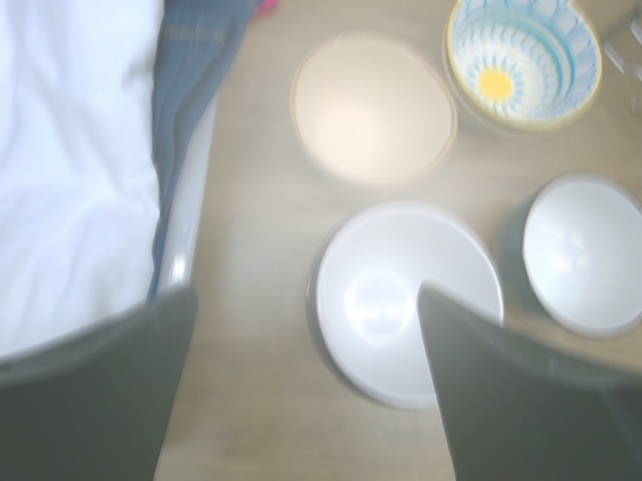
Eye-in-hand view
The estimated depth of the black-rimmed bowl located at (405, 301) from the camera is 28.5 cm.
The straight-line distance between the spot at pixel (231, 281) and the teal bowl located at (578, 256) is 27.4 cm.
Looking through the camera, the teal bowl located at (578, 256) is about 31.2 cm away.
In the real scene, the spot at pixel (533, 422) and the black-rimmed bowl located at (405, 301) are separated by 21.7 cm, point to point.
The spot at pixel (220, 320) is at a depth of 28.4 cm.
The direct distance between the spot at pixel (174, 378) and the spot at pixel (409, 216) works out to 16.8 cm.
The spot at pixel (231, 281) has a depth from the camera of 28.9 cm.
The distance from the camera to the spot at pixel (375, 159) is 31.2 cm.
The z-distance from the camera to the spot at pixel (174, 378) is 12.8 cm.
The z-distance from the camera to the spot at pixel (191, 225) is 18.9 cm.
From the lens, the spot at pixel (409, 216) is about 24.6 cm away.
